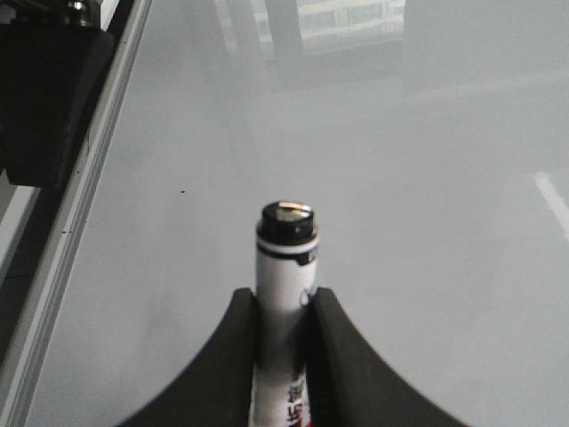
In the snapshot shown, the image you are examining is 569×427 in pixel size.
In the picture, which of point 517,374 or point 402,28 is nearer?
point 517,374

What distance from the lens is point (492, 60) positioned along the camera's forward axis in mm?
321

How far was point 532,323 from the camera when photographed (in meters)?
0.197

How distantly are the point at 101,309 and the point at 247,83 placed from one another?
0.193 meters

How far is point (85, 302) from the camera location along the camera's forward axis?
23.3 cm

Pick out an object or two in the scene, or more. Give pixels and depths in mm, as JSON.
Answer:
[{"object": "marker", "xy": [284, 268], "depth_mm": 94}]

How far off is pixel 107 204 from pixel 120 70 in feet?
0.482

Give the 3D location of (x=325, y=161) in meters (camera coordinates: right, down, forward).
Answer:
(0.024, -0.027, 0.272)

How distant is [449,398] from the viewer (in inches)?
7.23

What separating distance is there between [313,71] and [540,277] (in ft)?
0.690

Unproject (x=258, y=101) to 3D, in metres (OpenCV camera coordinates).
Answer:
(-0.022, -0.075, 0.318)

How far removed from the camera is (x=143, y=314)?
0.737 feet

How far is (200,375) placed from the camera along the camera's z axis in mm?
75

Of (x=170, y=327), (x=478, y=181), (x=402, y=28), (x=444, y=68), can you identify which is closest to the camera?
(x=170, y=327)

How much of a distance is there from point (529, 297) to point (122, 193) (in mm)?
234

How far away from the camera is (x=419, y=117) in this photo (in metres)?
0.289

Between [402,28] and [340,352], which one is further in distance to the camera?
[402,28]

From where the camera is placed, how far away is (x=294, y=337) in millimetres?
102
